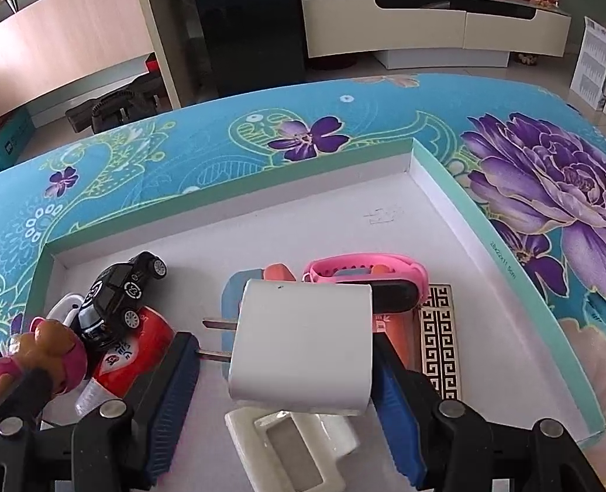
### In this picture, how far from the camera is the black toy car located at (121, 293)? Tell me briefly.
The black toy car located at (121, 293) lies at roughly 17.8 cm from the camera.

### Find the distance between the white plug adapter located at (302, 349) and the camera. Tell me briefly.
The white plug adapter located at (302, 349) appears at a camera distance of 10.2 cm.

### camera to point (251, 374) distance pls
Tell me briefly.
The depth of point (251, 374) is 9.7 cm.

